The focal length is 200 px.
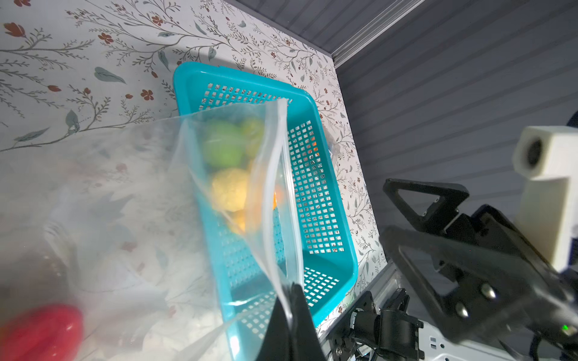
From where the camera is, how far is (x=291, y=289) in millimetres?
88

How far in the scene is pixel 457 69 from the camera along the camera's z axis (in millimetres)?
547

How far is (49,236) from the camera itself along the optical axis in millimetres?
201

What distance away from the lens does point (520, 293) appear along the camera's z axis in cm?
11.5

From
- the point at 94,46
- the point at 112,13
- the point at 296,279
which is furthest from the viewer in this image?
the point at 112,13

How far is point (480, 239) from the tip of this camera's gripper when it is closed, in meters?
0.18

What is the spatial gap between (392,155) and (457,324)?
0.62 metres

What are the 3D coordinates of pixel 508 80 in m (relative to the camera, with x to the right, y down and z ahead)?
(0.526, -0.224, 0.483)

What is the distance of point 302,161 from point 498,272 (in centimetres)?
33.8

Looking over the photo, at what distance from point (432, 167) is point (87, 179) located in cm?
76.5

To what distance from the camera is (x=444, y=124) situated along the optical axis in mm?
578

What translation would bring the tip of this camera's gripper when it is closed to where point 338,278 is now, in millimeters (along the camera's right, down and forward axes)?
(89, 114, 272)

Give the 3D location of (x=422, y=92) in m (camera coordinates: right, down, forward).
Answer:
(0.401, -0.248, 0.609)

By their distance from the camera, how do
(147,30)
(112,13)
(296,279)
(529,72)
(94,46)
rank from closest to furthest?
(296,279) < (94,46) < (112,13) < (147,30) < (529,72)

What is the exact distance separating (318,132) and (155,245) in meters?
0.32

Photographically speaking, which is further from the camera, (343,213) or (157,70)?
(343,213)

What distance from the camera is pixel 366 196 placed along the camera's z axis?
68.4 centimetres

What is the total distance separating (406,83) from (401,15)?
19.1 centimetres

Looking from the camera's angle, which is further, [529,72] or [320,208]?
[529,72]

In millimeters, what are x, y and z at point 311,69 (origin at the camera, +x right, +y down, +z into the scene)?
(69, -320, 625)

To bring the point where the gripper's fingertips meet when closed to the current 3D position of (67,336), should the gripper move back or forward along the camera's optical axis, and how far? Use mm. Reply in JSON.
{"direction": "forward", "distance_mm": 96}

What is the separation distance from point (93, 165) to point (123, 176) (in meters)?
0.03

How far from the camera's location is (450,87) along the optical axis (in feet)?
1.84

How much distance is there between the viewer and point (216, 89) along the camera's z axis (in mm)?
285

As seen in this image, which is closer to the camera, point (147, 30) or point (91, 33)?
point (91, 33)

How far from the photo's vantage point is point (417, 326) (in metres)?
0.40

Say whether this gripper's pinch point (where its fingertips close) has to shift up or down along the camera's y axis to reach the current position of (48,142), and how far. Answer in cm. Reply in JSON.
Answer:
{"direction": "up", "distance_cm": 9.1}
